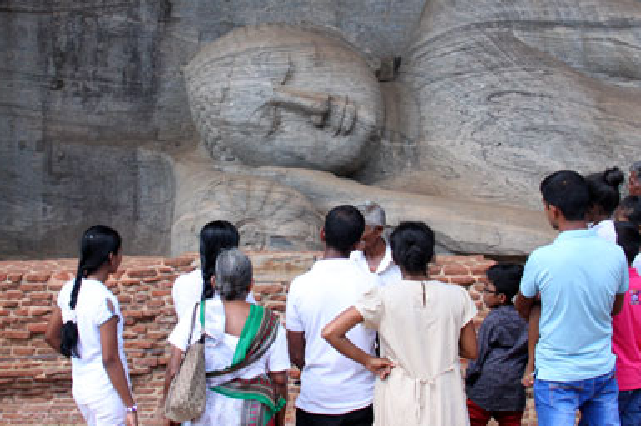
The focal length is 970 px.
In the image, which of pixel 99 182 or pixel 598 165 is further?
pixel 99 182

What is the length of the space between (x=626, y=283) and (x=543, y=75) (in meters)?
3.70

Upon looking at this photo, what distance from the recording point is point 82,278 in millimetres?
3669

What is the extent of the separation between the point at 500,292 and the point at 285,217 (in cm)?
231

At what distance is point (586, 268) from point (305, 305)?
3.30 feet

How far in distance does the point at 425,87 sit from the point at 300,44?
1021mm

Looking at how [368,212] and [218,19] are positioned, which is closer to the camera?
[368,212]

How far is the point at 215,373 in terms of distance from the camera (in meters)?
3.31

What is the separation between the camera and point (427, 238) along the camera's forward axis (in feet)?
11.1

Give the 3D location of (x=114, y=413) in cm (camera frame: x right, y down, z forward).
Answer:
(-77, 74, 366)

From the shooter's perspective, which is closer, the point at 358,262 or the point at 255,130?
the point at 358,262

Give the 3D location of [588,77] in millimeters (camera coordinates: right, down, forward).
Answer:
(2018, -1025, 7328)

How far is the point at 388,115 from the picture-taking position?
24.0 ft

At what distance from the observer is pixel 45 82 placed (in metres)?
8.08

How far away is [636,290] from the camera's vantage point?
389 centimetres

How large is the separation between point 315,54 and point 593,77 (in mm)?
2160

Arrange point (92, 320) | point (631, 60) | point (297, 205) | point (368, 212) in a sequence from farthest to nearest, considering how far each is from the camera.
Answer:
point (631, 60)
point (297, 205)
point (368, 212)
point (92, 320)

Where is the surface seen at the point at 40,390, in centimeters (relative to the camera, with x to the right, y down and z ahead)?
(-166, 105, 582)

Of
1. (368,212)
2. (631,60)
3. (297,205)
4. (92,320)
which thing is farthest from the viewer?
(631,60)

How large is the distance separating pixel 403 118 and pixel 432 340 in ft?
13.6

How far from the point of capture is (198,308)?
331cm

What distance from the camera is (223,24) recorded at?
8.21 meters

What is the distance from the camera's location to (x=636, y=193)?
4430 mm
